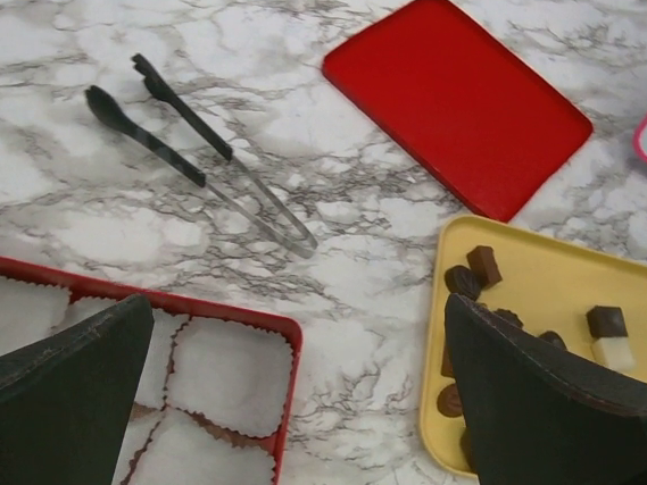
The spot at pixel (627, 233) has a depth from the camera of 19.6 in.
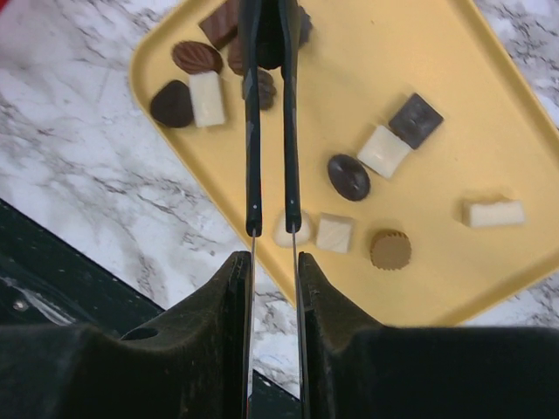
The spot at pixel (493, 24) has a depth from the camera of 9.7 in.
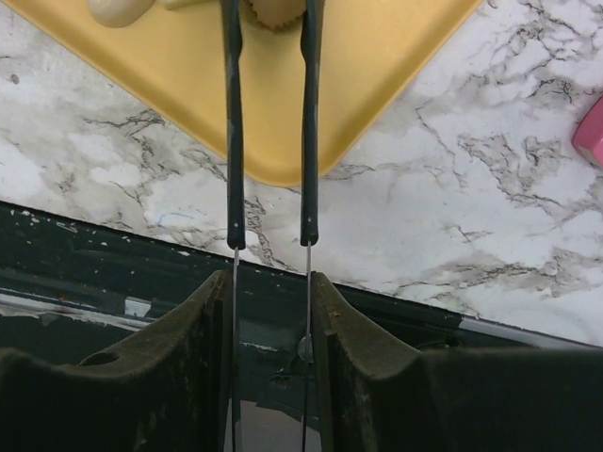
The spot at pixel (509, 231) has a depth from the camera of 10.8 in.
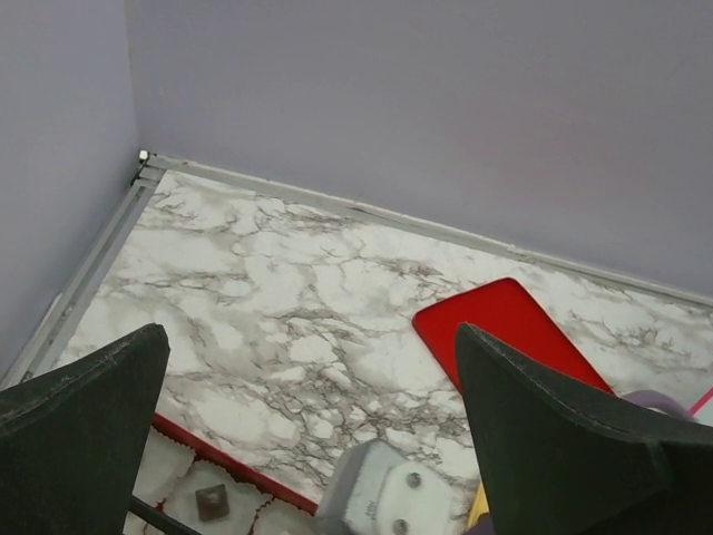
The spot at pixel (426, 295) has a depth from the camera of 27.1 in.
